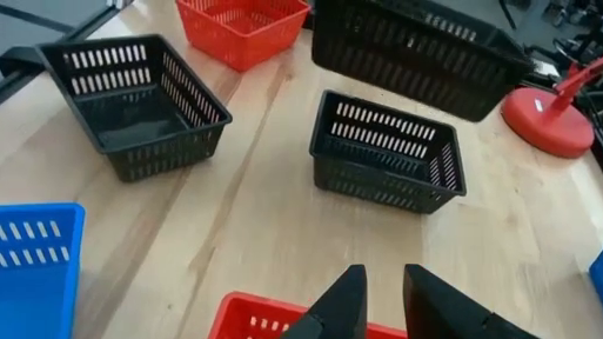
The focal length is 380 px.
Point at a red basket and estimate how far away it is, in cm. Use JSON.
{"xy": [247, 37], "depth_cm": 43.5}
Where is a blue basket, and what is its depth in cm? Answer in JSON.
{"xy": [25, 237], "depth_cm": 24.3}
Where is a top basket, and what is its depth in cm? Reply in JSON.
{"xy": [417, 48], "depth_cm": 25.9}
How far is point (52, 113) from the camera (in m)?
0.358
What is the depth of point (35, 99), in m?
0.363
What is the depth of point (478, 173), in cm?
47.8
